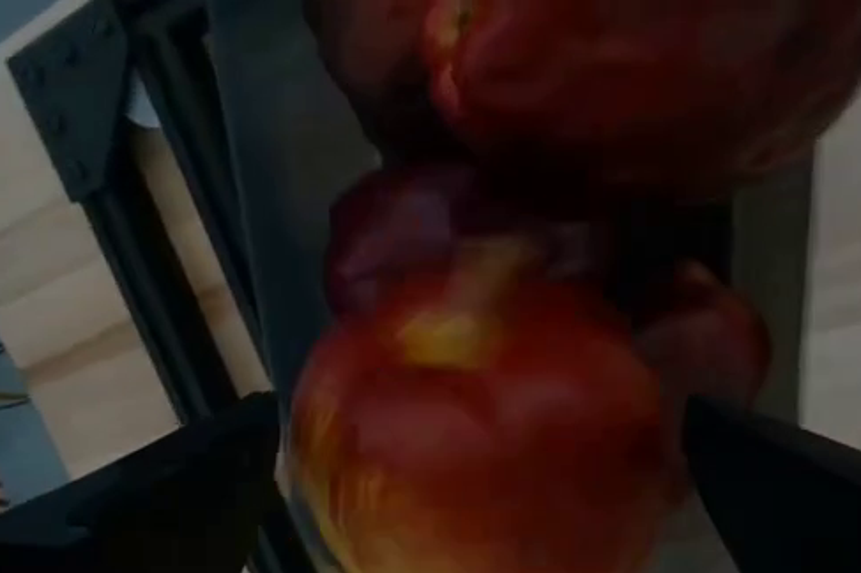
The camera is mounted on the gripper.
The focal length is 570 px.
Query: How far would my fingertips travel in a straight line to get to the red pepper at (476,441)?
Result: The fingertips are 0.019 m from the red pepper at (476,441).
